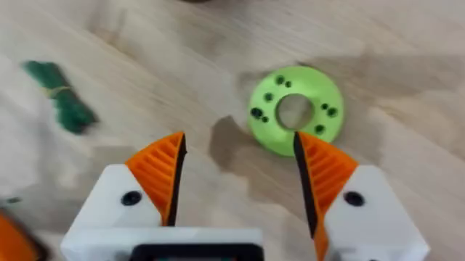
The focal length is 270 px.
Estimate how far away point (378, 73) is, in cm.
25.3
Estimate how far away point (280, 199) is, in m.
0.291
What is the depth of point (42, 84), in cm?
31.1
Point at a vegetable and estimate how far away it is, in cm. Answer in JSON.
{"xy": [62, 105], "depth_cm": 31.0}
